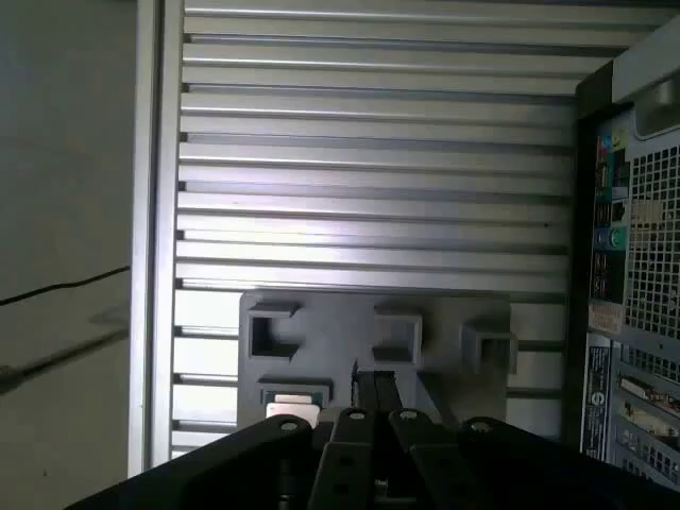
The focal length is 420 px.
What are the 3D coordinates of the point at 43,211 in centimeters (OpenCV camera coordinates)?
(-84.5, -13.6, 117.9)

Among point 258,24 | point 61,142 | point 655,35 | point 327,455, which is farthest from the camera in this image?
point 61,142

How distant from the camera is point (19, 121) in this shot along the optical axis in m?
1.174

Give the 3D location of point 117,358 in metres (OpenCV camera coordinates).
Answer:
(-0.637, 0.281, 1.187)

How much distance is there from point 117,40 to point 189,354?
1175 millimetres

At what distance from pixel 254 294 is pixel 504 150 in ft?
0.760

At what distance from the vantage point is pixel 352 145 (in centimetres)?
33.9

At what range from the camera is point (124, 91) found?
3.814 feet

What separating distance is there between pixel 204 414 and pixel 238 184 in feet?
0.633

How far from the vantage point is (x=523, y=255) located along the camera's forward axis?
338mm

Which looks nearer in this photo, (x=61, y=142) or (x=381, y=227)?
(x=381, y=227)

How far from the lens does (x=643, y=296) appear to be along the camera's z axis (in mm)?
263

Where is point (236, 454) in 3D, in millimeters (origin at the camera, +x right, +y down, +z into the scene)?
(-23, 43, 92)

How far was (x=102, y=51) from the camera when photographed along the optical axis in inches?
45.68

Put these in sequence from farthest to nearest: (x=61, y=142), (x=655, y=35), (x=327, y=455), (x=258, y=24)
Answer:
(x=61, y=142)
(x=258, y=24)
(x=655, y=35)
(x=327, y=455)

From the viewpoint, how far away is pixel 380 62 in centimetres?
33.5

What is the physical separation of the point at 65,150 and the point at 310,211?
3.786 feet

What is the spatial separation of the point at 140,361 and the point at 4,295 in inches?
45.68

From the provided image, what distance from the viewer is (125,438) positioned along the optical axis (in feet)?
3.933

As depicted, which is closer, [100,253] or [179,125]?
[179,125]

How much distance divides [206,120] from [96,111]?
1.054 m

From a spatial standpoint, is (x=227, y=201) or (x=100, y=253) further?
(x=100, y=253)

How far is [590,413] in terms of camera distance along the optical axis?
0.322 meters
